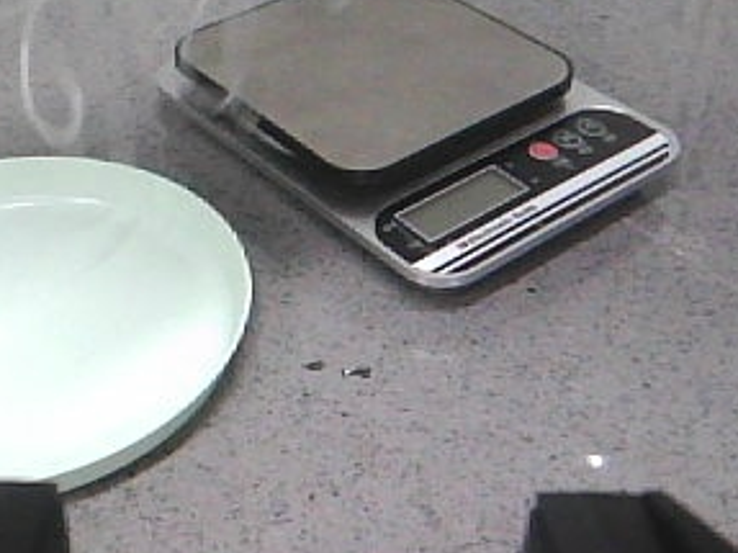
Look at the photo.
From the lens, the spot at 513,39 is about 0.577 m away.
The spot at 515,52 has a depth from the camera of 0.567 m.
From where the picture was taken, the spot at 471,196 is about 0.504 m away.
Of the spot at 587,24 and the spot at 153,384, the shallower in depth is the spot at 153,384.
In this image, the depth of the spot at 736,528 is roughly 0.404 m.
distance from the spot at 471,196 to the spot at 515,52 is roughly 0.096 m
